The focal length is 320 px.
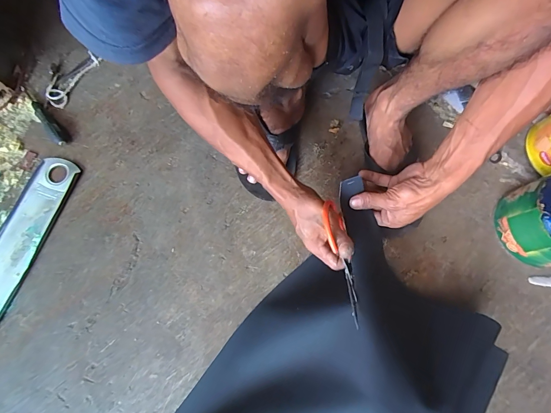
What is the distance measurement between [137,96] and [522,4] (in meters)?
0.600

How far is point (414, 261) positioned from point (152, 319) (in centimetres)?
45.3

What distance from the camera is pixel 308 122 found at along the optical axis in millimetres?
623

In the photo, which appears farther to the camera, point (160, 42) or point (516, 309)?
point (516, 309)

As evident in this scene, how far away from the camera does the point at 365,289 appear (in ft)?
1.418

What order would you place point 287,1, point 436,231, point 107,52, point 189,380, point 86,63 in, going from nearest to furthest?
point 287,1 → point 107,52 → point 189,380 → point 436,231 → point 86,63

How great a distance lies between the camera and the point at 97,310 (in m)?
0.514

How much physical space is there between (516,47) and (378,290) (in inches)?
12.55

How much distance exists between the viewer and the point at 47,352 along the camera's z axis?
49.3 centimetres

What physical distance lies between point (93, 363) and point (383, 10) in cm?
65.0

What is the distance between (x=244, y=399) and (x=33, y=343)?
13.56 inches

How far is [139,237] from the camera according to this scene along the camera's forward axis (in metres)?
0.546

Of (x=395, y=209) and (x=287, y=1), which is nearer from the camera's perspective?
(x=287, y=1)

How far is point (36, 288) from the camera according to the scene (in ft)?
1.692

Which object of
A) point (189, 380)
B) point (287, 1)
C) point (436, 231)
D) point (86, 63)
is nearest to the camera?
point (287, 1)

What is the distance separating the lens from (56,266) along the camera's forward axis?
527mm

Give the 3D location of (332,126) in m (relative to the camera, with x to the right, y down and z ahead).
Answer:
(0.112, -0.157, 0.623)

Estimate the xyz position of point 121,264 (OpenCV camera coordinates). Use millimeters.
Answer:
(-258, 97, 533)

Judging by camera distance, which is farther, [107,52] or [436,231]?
[436,231]

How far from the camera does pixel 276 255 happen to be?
1.790 feet

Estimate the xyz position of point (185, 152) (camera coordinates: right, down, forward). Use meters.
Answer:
(-0.168, -0.102, 0.592)

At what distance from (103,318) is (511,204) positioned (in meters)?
0.713

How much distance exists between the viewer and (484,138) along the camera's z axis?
0.379 meters
